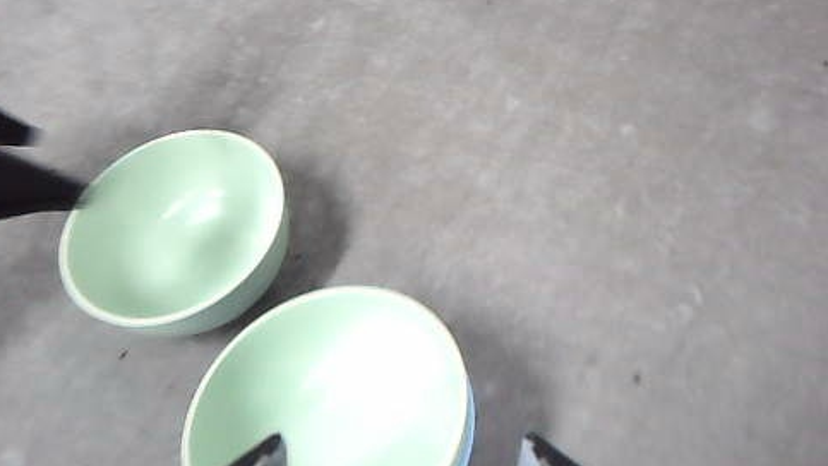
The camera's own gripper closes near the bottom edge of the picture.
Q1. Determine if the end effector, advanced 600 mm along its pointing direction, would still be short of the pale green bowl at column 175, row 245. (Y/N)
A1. N

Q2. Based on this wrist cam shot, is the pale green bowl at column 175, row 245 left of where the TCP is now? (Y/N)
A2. Y

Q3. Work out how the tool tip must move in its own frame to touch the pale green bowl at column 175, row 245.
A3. left: 146 mm, down: 73 mm, forward: 363 mm

